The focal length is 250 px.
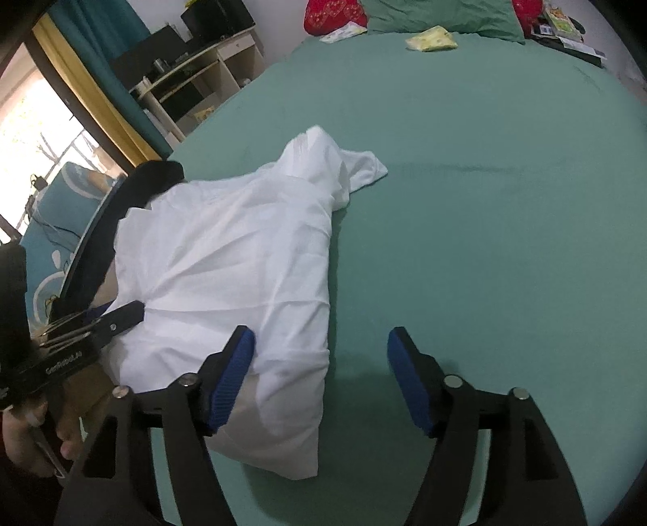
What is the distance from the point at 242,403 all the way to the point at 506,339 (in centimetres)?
14.6

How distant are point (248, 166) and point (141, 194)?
143mm

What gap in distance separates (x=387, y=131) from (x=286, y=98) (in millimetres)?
274

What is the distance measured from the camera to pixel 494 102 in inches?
8.13

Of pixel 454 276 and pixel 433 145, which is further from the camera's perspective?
pixel 433 145

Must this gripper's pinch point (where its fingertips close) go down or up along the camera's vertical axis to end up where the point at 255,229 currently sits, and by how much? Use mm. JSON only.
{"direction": "up", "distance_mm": 59}

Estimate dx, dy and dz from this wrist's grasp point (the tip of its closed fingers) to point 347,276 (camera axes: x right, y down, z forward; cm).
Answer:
(1.6, -3.0, 3.7)

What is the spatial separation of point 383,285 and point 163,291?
15.2 centimetres

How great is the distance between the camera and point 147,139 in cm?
102.7

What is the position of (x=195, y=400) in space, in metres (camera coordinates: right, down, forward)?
(-0.042, 0.045, 0.067)

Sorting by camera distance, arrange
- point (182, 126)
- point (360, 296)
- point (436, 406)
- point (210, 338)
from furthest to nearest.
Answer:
point (182, 126) > point (360, 296) > point (210, 338) > point (436, 406)

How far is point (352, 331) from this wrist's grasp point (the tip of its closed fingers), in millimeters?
25

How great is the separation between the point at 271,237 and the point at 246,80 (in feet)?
6.356

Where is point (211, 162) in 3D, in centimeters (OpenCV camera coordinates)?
(-17.9, -17.1, 35.2)

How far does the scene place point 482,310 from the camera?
122 mm

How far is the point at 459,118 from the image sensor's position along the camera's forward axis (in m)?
0.209

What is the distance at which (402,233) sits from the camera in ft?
0.547

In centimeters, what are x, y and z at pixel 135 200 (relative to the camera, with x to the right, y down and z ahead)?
(-22.1, -7.9, 22.7)

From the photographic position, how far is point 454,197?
0.165m

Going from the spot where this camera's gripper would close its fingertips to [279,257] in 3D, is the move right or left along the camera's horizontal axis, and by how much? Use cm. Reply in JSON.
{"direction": "left", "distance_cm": 2.4}

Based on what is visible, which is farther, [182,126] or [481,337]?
[182,126]

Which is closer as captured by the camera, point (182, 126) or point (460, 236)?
point (460, 236)

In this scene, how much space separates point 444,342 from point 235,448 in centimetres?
12.7

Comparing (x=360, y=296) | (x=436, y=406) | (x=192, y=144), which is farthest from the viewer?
(x=192, y=144)

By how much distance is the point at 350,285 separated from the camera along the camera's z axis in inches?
6.37

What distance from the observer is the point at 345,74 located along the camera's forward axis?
0.381 meters

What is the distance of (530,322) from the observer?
4.14 inches
